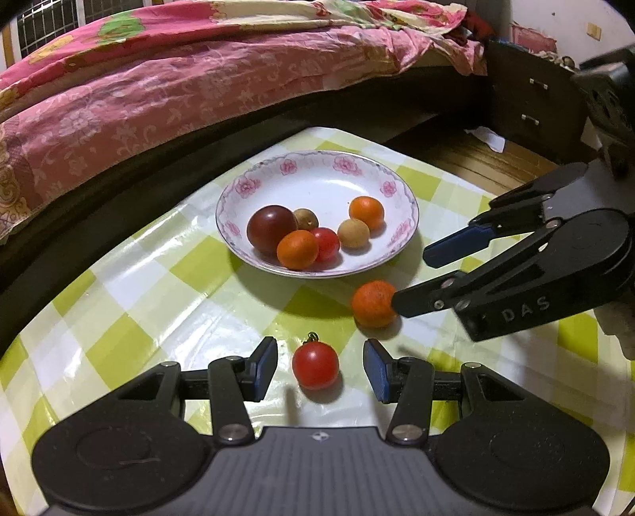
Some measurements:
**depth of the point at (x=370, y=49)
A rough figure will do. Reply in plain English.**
The point at (x=370, y=49) has a depth from the camera of 42 cm.

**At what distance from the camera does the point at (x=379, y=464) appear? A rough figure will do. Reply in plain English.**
Relative to the camera, the point at (x=379, y=464) sits at a depth of 5 cm.

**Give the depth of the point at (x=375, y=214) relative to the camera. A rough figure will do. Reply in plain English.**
From the lens, the point at (x=375, y=214) is about 25 cm away.

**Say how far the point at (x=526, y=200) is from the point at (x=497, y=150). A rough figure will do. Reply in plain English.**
The real-world distance between the point at (x=526, y=200) and the point at (x=497, y=150) is approximately 120 cm.

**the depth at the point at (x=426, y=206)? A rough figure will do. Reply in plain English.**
The point at (x=426, y=206) appears at a camera distance of 30 cm.

